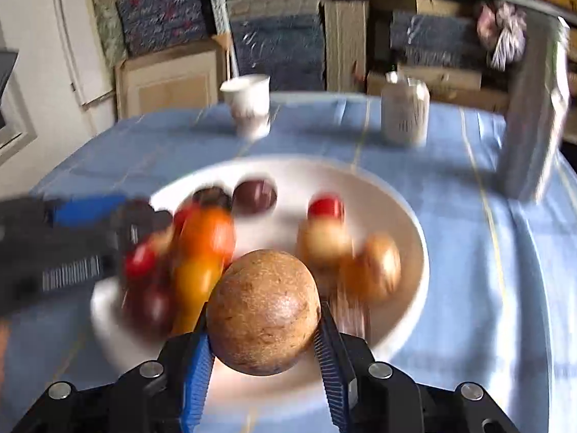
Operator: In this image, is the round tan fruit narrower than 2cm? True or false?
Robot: False
